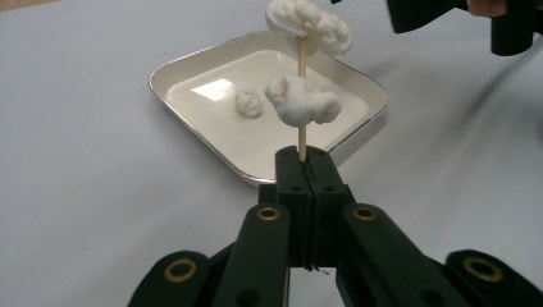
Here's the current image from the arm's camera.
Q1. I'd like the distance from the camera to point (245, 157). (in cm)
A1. In this image, the depth of point (245, 157) is roughly 19.0cm.

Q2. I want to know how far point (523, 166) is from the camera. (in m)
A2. Measured from the camera, point (523, 166) is 0.209m away.

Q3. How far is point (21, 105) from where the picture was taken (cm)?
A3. Point (21, 105) has a depth from the camera of 20.8cm.

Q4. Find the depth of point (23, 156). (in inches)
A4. The range from the camera to point (23, 156) is 7.0in.

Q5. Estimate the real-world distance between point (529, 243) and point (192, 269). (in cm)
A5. The straight-line distance between point (529, 243) and point (192, 269) is 20.5cm.

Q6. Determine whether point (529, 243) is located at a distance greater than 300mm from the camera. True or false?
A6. False

